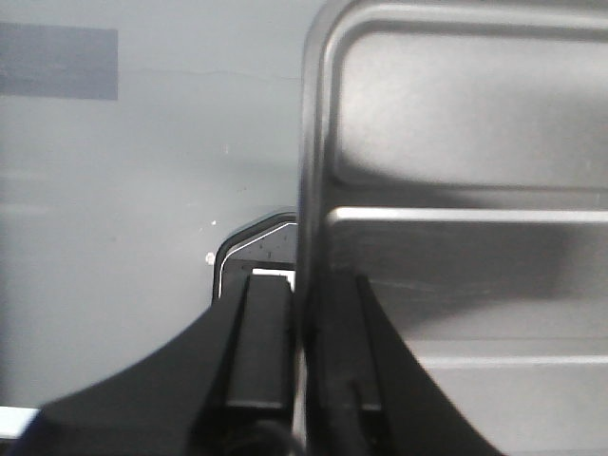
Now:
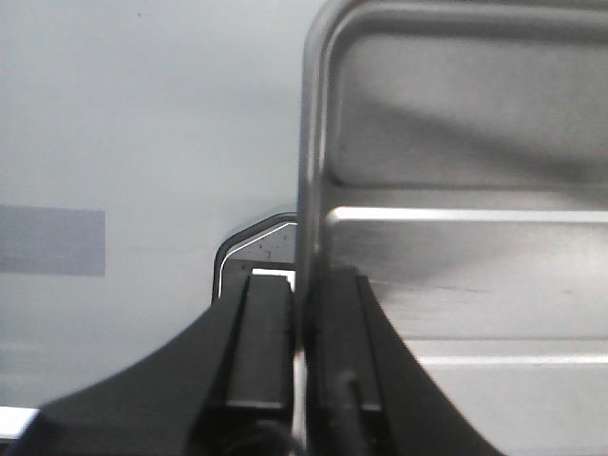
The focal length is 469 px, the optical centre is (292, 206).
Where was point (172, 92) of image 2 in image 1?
[172, 93]
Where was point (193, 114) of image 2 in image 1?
[193, 114]
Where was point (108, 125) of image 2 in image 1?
[109, 126]
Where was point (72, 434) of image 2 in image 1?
on the gripper
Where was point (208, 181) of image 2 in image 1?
[208, 181]
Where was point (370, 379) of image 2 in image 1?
on the gripper
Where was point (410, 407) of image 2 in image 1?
on the gripper
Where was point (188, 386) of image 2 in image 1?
on the gripper
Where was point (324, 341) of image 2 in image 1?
on the gripper
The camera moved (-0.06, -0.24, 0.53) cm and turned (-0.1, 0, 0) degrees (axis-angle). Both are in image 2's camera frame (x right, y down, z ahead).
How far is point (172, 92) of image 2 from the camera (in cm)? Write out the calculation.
In image 1: (172, 93)
Lens distortion: small
Without the rotation = (172, 93) rotated by (0.1, 0, 0) degrees = (172, 92)
Parallax in x = 172 - 172 = 0 px, too small to triangulate
Depth by eye ≈ 92.7 cm
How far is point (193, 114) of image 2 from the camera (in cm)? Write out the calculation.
In image 1: (193, 114)
Lens distortion: small
Without the rotation = (193, 114) rotated by (0.1, 0, 0) degrees = (193, 113)
Parallax in y = 113 - 114 = -1 px, too small to triangulate
Depth by eye ≈ 93.2 cm
